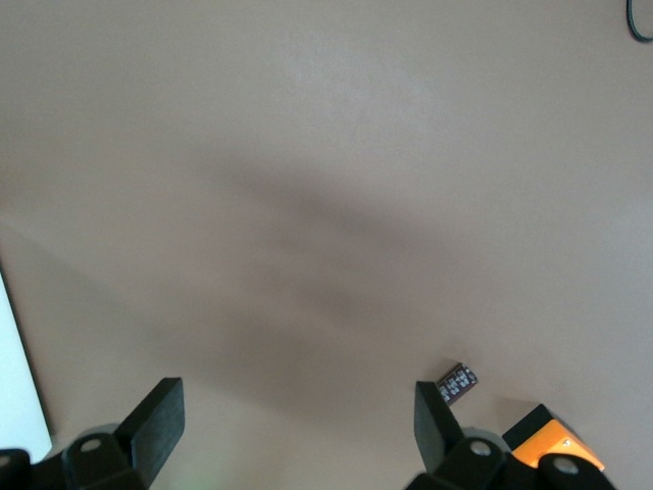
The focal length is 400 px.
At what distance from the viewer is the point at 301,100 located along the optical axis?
0.441 metres

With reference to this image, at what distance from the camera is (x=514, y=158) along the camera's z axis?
44.9cm

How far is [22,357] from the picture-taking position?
0.541 metres

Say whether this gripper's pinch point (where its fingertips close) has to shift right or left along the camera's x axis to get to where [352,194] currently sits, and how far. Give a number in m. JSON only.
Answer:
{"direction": "right", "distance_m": 0.039}

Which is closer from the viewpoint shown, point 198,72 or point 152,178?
point 198,72

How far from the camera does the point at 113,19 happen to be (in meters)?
0.426

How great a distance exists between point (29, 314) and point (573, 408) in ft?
2.475

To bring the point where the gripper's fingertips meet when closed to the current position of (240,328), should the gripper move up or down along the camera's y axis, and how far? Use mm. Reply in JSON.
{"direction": "down", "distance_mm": 48}

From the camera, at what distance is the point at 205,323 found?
52.2cm

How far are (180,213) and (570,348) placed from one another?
0.529 meters

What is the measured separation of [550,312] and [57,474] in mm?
532

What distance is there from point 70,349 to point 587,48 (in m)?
0.735

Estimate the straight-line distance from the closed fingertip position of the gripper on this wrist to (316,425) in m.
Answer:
0.442

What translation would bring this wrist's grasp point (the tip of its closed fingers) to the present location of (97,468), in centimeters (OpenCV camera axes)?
(-4.7, -0.4, -6.6)

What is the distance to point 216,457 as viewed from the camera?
0.583 meters

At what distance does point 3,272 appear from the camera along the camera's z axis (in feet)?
1.685

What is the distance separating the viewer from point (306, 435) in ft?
1.857

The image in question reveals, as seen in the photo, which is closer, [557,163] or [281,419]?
[557,163]

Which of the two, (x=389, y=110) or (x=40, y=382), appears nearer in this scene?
(x=389, y=110)

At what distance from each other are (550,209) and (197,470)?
61.2 cm

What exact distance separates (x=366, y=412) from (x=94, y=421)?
0.399m

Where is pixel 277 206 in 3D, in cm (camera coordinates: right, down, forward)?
(-6.3, -4.8, 47.6)

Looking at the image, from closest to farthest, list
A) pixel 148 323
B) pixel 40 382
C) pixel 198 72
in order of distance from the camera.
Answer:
pixel 198 72 → pixel 148 323 → pixel 40 382

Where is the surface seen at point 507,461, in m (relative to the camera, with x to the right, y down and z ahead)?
(0.047, 0.057, 0.103)

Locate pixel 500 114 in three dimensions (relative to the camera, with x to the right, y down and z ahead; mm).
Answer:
(191, -147, 437)

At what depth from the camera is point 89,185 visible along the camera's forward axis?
477 mm

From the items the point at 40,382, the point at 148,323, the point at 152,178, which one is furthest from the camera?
the point at 40,382
